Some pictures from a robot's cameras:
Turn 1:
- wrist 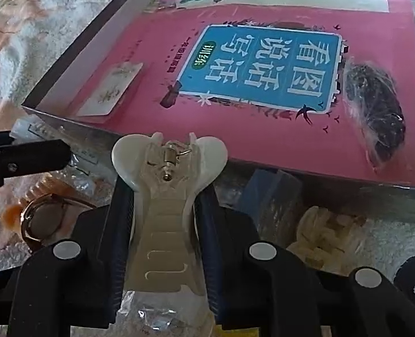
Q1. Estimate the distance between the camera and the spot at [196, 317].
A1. 17.0 cm

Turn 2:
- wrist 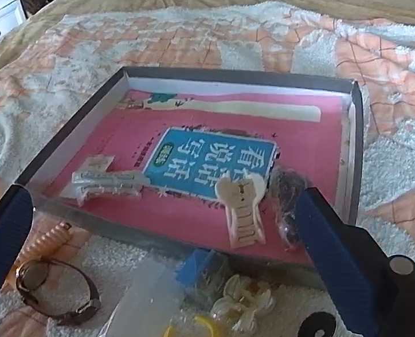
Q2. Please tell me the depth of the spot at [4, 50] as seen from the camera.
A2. 69.8 cm

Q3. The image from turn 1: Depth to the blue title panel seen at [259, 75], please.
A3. 25.2 cm

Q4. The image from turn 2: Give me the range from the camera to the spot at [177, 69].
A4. 42.5 cm

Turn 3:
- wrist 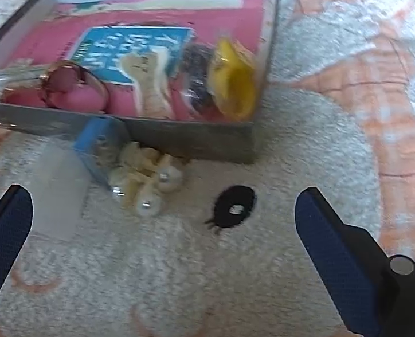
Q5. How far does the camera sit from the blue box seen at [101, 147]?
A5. 21.0 cm

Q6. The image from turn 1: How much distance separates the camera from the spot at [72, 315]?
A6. 6.7 cm

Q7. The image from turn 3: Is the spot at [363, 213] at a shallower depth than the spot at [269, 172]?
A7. yes

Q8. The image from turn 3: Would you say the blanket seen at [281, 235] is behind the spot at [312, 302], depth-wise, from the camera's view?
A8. yes

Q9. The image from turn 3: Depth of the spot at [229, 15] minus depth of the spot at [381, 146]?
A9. 12.6 cm

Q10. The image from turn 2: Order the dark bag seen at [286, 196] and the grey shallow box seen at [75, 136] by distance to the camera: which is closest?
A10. the dark bag

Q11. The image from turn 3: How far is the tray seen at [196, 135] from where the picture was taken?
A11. 21.9 cm

